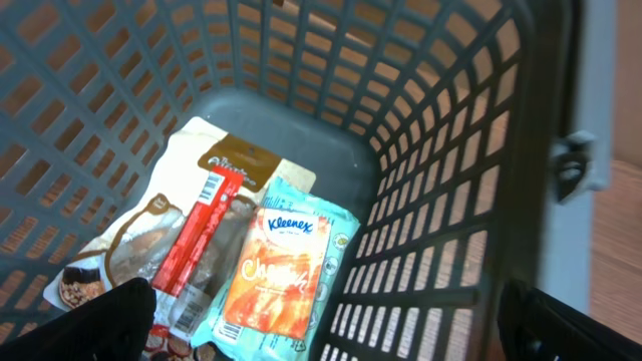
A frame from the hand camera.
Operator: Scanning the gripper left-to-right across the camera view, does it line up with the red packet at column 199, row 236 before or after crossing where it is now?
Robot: before
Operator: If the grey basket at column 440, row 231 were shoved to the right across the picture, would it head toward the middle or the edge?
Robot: the edge
